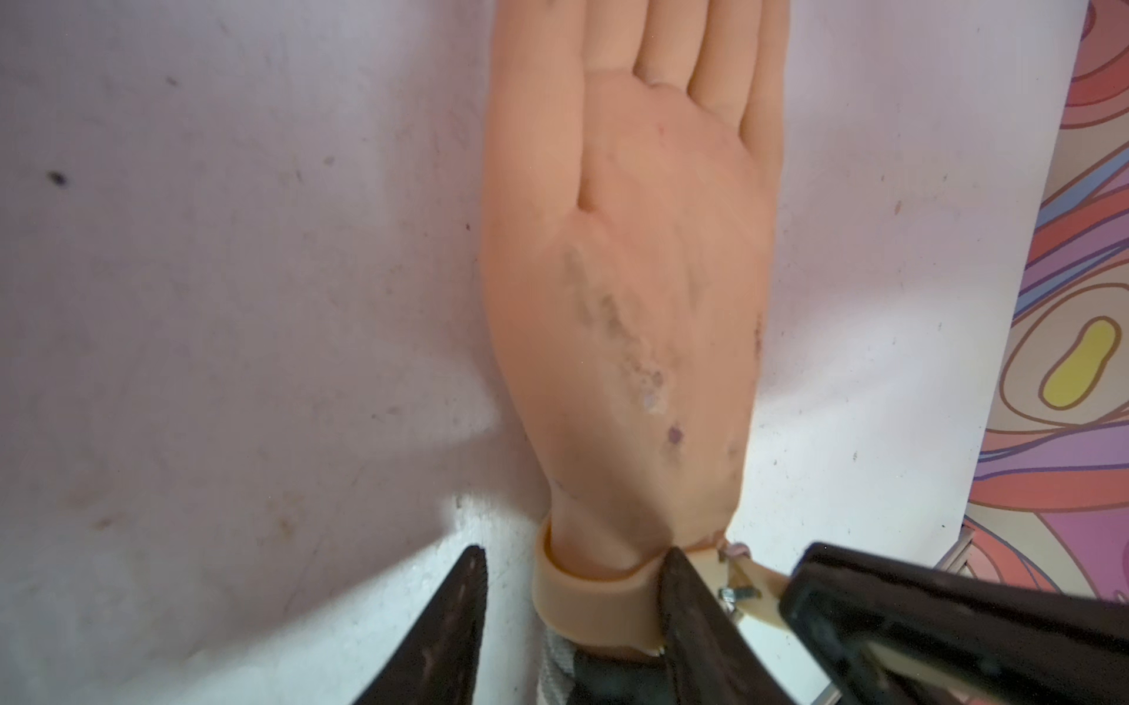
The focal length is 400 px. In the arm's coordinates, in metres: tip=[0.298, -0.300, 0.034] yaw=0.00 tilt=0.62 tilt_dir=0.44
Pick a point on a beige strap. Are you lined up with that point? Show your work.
Beige strap: at (592, 604)
Where the gripper would land if lowered vertically: (564, 570)
Error right in the image ≈ 0.004 m
Error up in the image ≈ -0.005 m
Image right, in the arm's axes = (cos(yaw), sin(yaw)) = (cos(0.00), sin(0.00)) = (1.000, 0.000)
Image up, in the arm's axes = (-sin(yaw), cos(yaw)) = (0.000, 1.000)
Move = error right × image right + error up × image up = 0.004 × (1.000, 0.000) + (-0.005) × (0.000, 1.000) = (0.004, -0.005) m
Goal = tip + move = (0.298, -0.300) + (0.004, -0.005) = (0.302, -0.305) m
Distance to move = √(0.004² + (-0.005)²) = 0.006 m
Lined up (within 0.02 m)? 0.006 < 0.02, so yes
